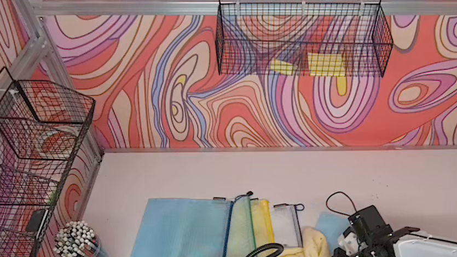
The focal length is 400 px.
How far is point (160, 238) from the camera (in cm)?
102.8
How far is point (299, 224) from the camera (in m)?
1.054
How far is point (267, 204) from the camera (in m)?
1.094
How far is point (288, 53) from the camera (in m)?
1.030
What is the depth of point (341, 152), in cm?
126.8
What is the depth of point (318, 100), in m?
1.146
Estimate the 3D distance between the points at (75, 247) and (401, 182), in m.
0.858
